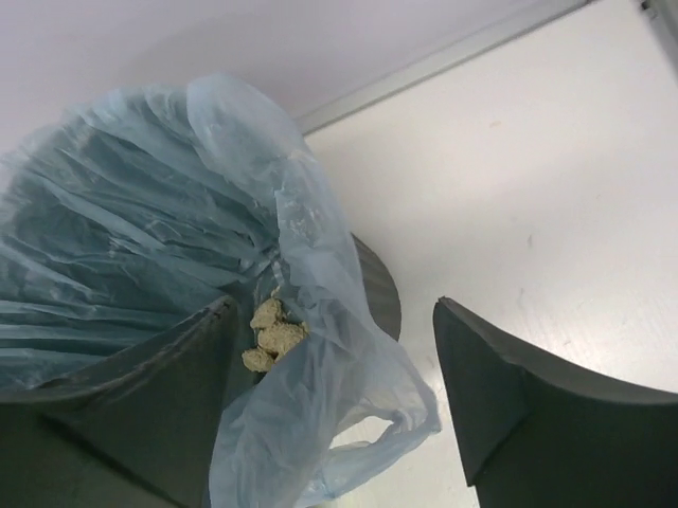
dist pixel (435, 115) to the blue bag @ (106, 243)? 33.5 centimeters
dist pixel (642, 130) to pixel (447, 259)? 20.7 centimeters
dist pixel (392, 329) to pixel (524, 31)? 33.2 centimeters
dist pixel (70, 135) to pixel (119, 404)? 25.0 centimeters
